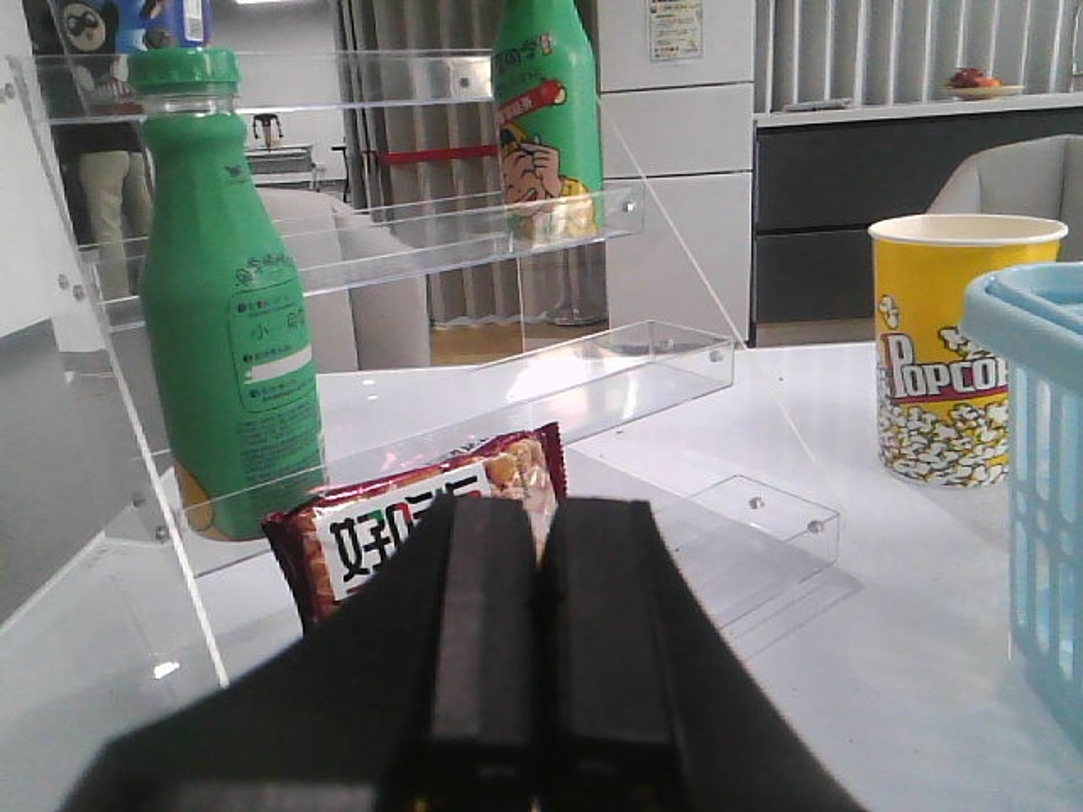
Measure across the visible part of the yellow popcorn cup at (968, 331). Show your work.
Real size ≈ 19.6 cm
Opposite edges: (968, 213), (968, 486)
Apparent size = 486 - 213 = 273 px
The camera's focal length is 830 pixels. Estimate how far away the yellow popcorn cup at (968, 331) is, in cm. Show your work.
Depth = focal length × real size / apparent size = 830 × 19.6 / 273 = 59.6 cm
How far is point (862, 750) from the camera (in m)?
0.363
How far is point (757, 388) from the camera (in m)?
0.815
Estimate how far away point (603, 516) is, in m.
0.107
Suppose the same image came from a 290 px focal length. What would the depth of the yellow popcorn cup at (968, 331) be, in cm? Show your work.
Depth = focal length × real size / apparent size = 290 × 19.6 / 273 = 20.8 cm
